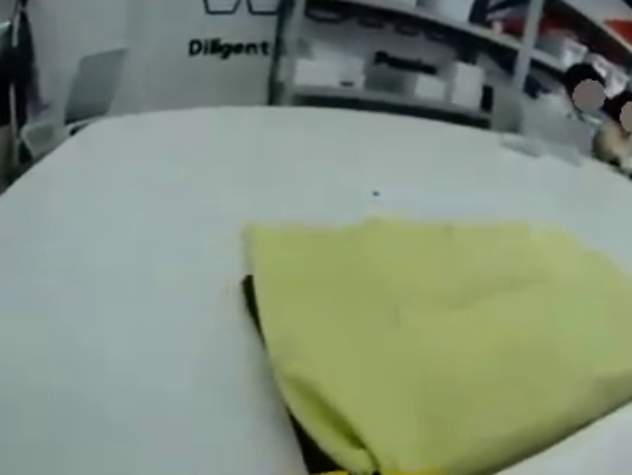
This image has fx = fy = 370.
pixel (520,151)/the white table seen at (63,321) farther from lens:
pixel (520,151)
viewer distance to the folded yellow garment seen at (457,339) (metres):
0.19
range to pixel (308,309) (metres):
0.20
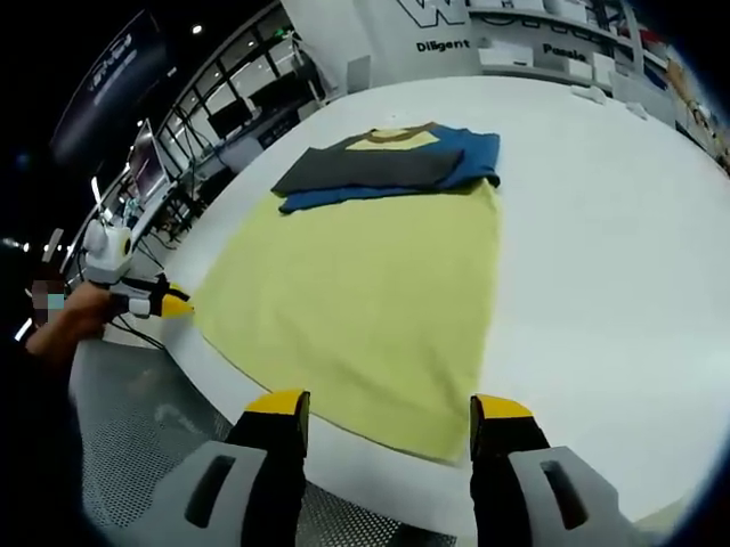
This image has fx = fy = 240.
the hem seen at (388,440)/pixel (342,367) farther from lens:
pixel (342,367)
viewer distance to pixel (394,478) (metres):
0.11
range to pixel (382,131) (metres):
0.37
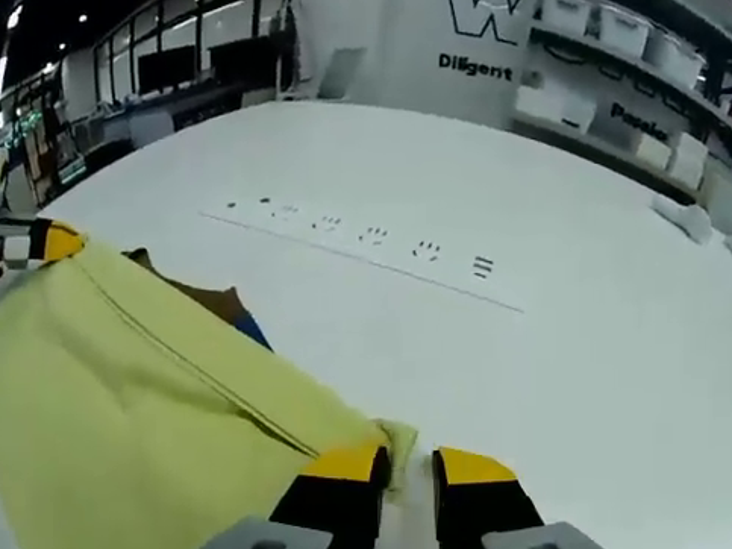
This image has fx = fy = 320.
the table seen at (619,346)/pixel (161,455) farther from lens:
table seen at (619,346)
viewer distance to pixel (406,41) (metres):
1.89
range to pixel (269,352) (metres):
0.14
